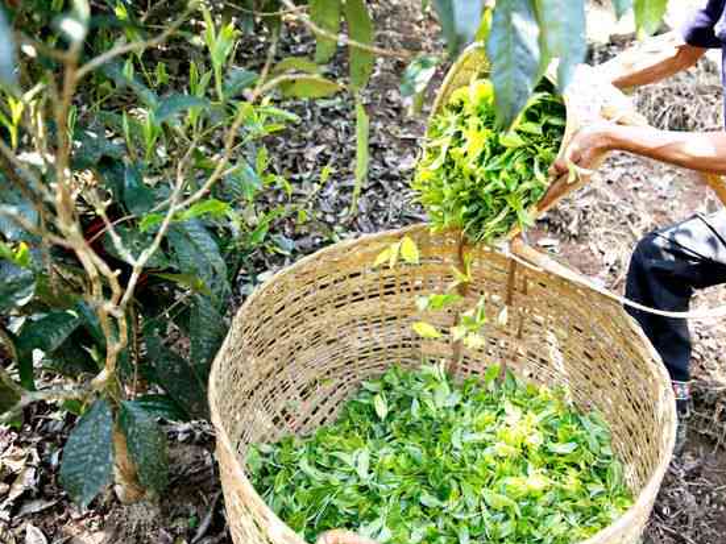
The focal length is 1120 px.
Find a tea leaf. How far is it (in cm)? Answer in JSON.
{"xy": [88, 455], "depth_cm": 136.3}
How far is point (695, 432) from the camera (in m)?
1.995
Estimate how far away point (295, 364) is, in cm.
173.4
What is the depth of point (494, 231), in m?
1.541
